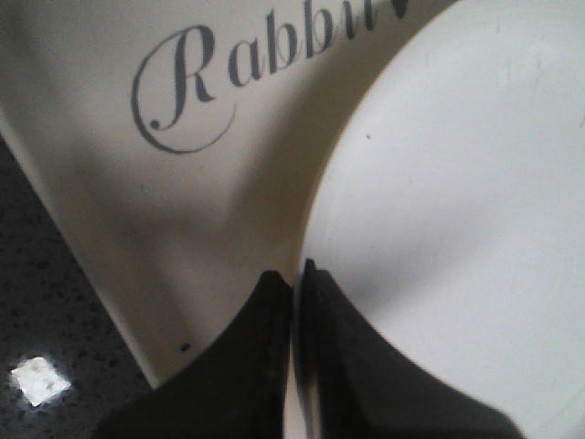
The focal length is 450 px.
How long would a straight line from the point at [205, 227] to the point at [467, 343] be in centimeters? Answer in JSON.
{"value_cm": 11.0}

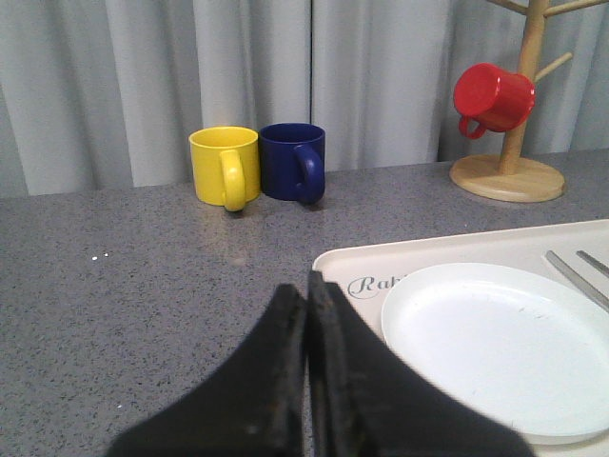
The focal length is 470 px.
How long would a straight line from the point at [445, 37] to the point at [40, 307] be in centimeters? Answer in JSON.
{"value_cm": 57.2}

